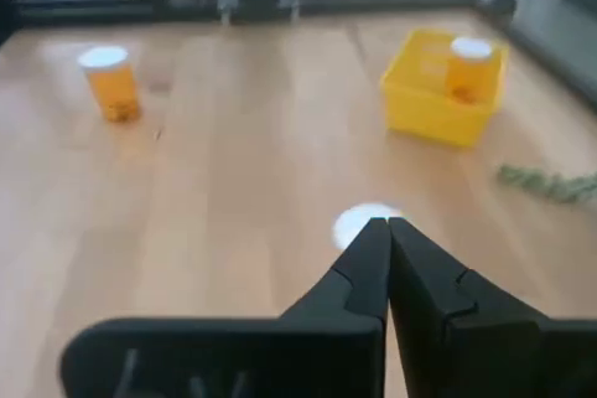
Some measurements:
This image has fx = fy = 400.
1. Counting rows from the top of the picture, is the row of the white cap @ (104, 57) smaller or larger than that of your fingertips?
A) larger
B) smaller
B) smaller
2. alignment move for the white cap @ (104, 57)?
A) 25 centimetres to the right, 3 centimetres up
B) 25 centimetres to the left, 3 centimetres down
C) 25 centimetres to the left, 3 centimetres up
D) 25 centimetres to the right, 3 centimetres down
C) 25 centimetres to the left, 3 centimetres up
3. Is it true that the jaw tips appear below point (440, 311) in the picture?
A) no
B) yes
A) no
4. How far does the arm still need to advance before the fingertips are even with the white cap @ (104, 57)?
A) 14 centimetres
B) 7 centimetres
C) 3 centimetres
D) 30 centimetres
D) 30 centimetres
